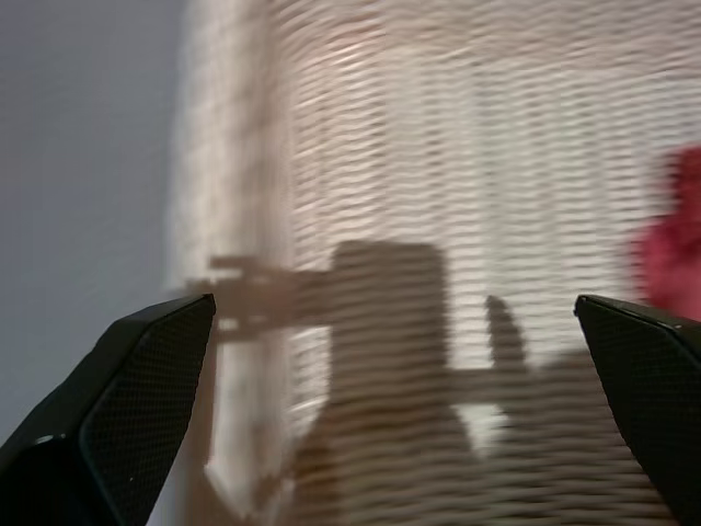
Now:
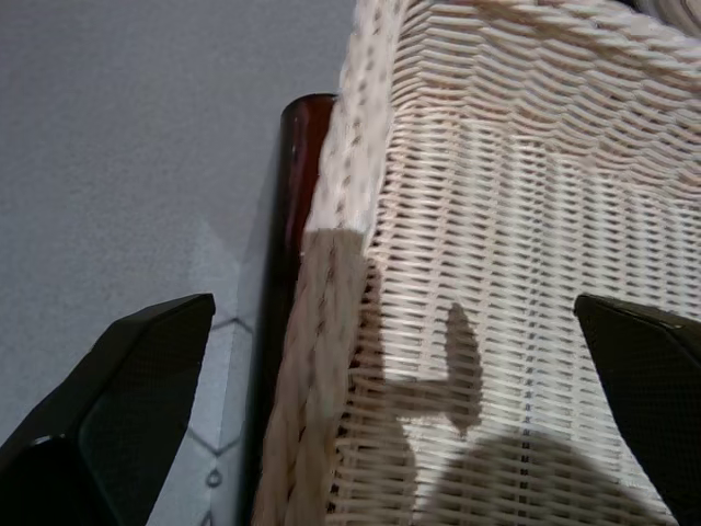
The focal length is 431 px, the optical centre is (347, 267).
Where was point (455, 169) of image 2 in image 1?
[386, 102]
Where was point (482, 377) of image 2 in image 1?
[457, 309]
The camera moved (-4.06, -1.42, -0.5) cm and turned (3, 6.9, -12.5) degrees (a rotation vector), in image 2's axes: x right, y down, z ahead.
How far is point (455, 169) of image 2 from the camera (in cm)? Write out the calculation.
Same point in image 1: (386, 102)
Lens distortion: small
Without the rotation = (386, 102) rotated by (-3, -6.9, 12.5) degrees = (366, 135)
Disparity in x = 366 - 455 = -89 px
Pixels from centre = 366 - 347 = 19 px
Depth = (focal length · move right - pixels from centre · move ahead) / disparity = (431 · (-4.06) - 19 · (-0.5)) / (-89) = (-1749.86 - (-9.5)) / (-89) = -1740.36 / (-89) = 19.6 cm
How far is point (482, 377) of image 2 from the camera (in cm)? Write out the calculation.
Same point in image 1: (457, 309)
Lens distortion: small
Without the rotation = (457, 309) rotated by (-3, -6.9, 12.5) degrees = (390, 348)
Disparity in x = 390 - 482 = -92 px
Pixels from centre = 390 - 347 = 43 px
Depth = (focal length · move right - pixels from centre · move ahead) / disparity = (431 · (-4.06) - 43 · (-0.5)) / (-92) = (-1749.86 - (-21.5)) / (-92) = -1728.36 / (-92) = 18.8 cm
